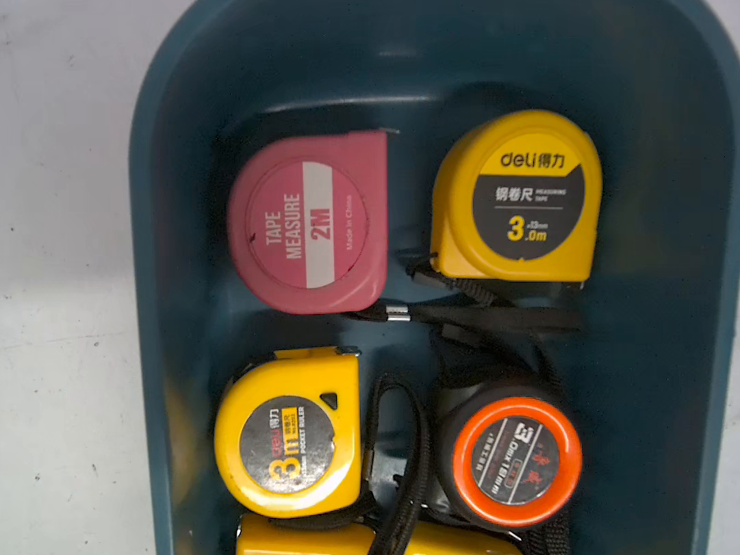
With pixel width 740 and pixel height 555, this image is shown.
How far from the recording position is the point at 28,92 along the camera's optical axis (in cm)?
15.2

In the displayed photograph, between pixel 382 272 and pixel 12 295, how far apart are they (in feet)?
0.462

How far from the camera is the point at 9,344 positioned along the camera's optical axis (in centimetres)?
15.6

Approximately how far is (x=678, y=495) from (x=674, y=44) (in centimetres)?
11.5

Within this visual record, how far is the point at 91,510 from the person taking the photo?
169 millimetres

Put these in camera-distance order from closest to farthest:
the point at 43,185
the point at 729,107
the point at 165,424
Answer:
the point at 165,424 < the point at 729,107 < the point at 43,185

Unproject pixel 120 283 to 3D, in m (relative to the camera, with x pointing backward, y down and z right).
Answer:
(-0.165, 0.002, -0.097)

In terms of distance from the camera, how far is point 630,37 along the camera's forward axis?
14.3 centimetres

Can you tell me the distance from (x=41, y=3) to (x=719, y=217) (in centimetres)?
21.7

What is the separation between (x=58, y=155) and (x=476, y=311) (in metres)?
0.165

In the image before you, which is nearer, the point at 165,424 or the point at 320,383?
the point at 165,424

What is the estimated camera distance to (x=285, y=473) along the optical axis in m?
0.152

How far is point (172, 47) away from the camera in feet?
0.360

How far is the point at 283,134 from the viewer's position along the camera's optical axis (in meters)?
0.174

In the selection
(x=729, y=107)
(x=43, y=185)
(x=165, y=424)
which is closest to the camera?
(x=165, y=424)

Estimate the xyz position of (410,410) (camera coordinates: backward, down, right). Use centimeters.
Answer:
(-19.3, 5.2, 1.5)

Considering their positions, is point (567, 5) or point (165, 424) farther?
point (567, 5)

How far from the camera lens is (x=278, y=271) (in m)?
0.151

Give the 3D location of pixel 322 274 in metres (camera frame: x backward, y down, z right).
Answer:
(-0.153, -0.001, -0.016)

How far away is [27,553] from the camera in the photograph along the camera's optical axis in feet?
0.537

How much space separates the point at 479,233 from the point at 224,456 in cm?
11.0

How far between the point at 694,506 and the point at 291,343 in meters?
0.131

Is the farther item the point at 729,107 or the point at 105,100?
the point at 105,100
